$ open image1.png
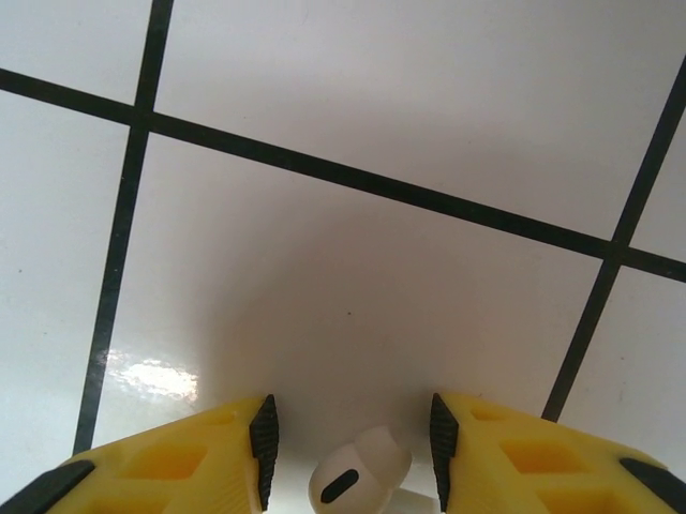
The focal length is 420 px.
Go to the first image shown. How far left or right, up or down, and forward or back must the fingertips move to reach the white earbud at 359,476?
right: 0.1 cm; down: 0.7 cm; back: 0.9 cm

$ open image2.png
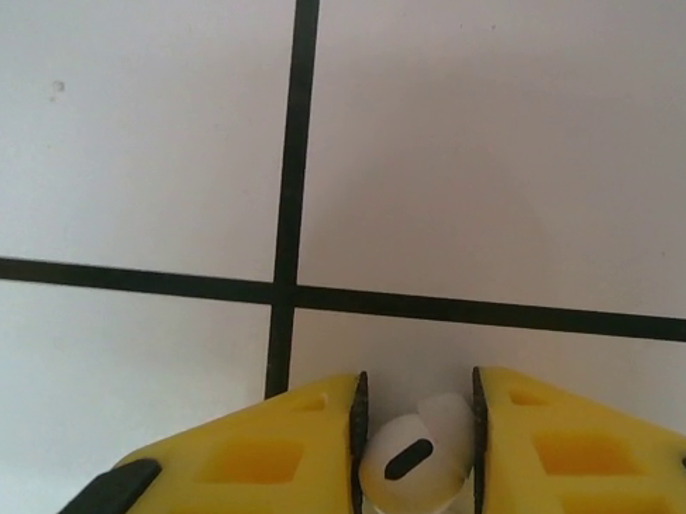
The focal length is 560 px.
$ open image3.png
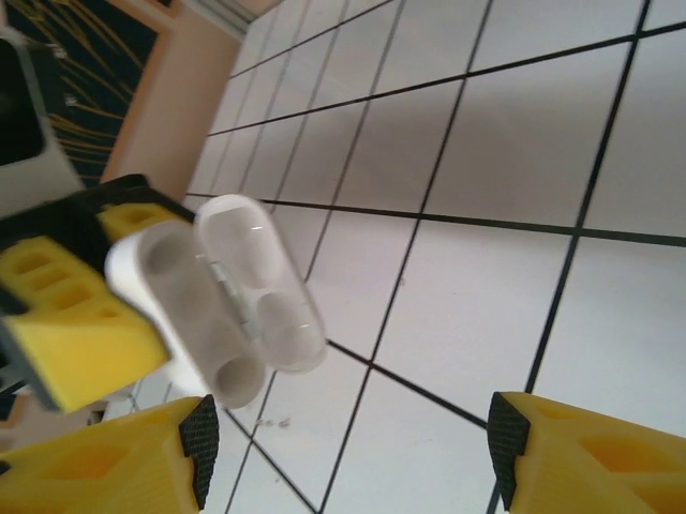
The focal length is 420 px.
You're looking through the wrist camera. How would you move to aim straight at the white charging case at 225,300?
left: 3.7 cm; up: 0.6 cm

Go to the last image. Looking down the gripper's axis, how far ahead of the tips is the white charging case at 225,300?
3.9 cm

